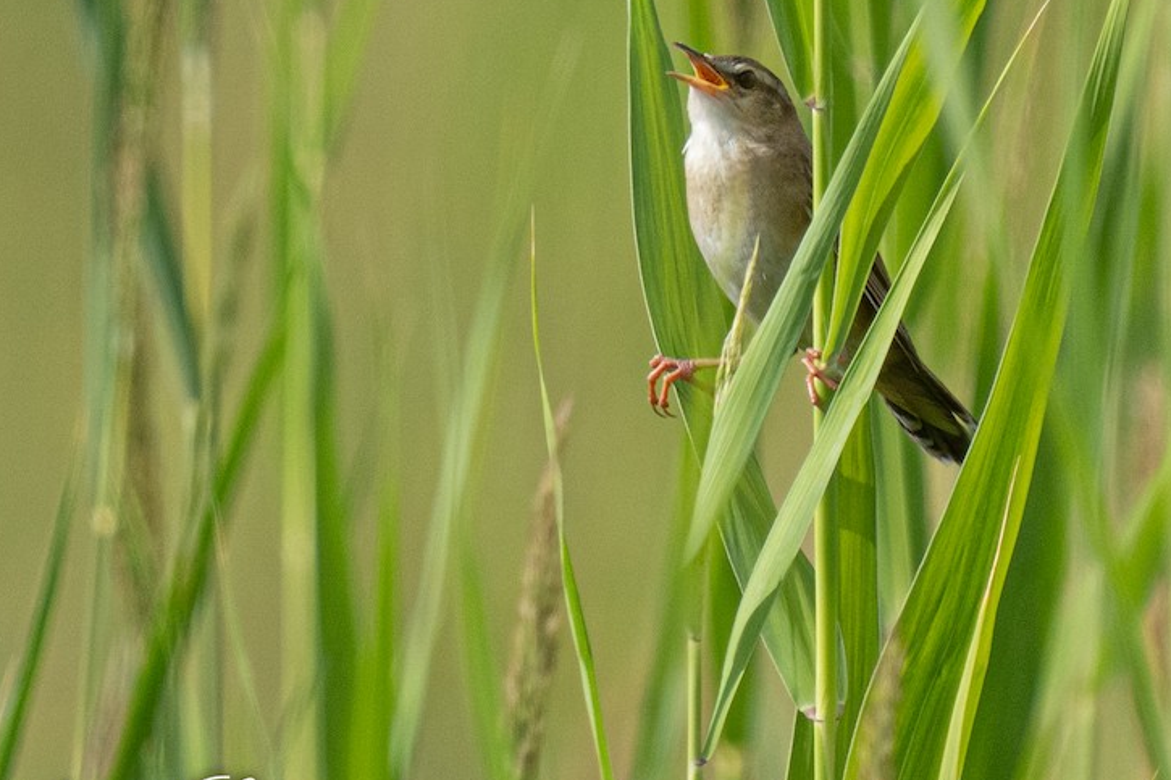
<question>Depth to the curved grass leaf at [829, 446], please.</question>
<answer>roughly 69.8 cm</answer>
